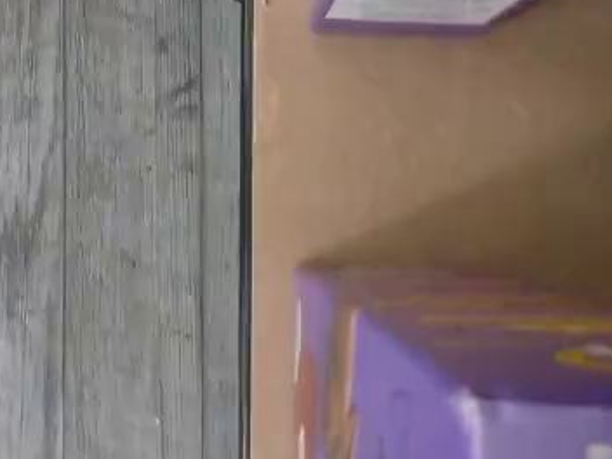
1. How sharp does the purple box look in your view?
Blurry.
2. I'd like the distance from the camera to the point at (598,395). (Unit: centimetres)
About 9.6cm.
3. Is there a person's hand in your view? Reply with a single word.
No
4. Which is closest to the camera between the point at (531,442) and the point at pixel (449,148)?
The point at (531,442).
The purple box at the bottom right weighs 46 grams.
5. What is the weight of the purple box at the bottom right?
The purple box weighs 46 grams.
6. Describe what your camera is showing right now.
A flat tan surface fills the right side of the view, with a blurry purple box on it at the bottom right and part of a purple-edged item with a pale panel at the top. On the left is a grey, wood-grained surface that looks like plank flooring. A dark line runs along the edge between the two surfaces.
